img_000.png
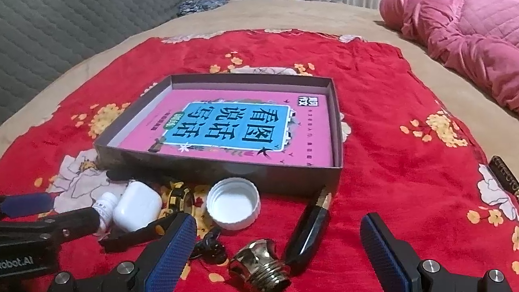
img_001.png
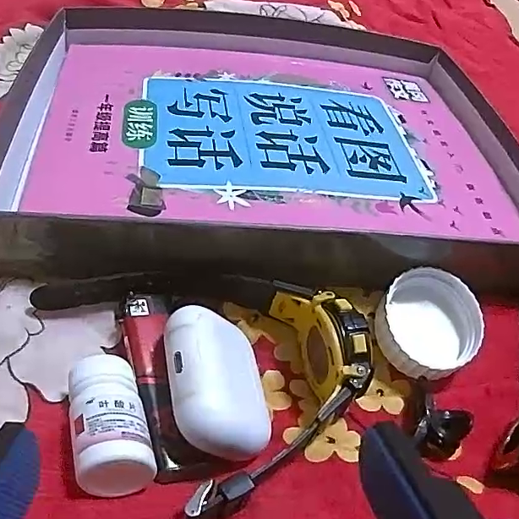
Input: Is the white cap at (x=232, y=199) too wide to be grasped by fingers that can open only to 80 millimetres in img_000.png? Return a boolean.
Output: False
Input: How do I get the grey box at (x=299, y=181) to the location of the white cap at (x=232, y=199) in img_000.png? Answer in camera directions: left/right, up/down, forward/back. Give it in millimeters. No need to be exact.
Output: 65 millimetres left, 19 millimetres down, 4 millimetres forward
